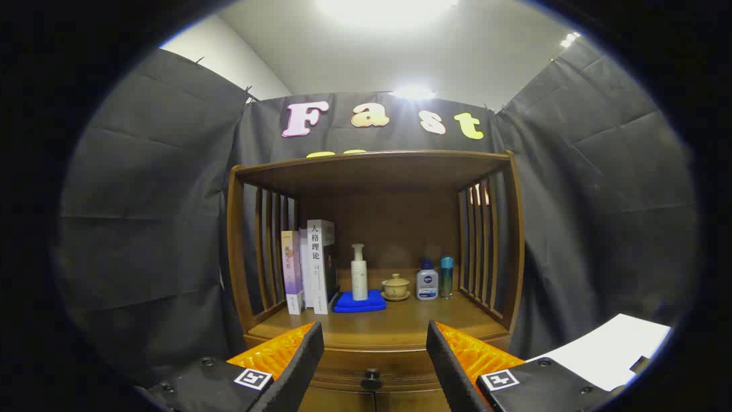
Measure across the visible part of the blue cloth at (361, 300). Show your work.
True span ≈ 12.2 cm
Edges: (336, 302), (384, 299)
Span in the image = sqrt((384 - 336)^2 + (302 - 299)^2) = 48 px
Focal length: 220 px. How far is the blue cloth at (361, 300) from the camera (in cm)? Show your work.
Distance = focal length * true span / span in the image = 220 * 12.2 / 48 = 55.9 cm
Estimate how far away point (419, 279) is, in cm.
59.0
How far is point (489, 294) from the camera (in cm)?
46.2
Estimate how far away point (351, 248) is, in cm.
68.4
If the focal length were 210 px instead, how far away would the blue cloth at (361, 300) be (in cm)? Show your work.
Distance = focal length * true span / span in the image = 210 * 12.2 / 48 = 53.4 cm
